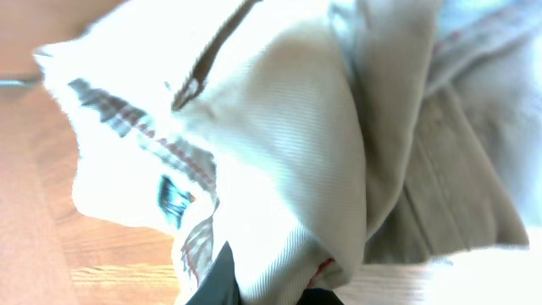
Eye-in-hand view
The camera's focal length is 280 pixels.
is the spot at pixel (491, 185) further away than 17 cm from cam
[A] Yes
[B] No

[A] Yes

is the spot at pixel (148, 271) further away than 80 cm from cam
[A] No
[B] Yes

[A] No

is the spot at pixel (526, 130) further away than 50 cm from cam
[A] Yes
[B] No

[B] No

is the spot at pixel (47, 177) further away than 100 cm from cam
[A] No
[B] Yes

[A] No

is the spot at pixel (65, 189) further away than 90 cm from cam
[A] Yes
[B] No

[B] No

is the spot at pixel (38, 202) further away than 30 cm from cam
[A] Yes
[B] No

[A] Yes

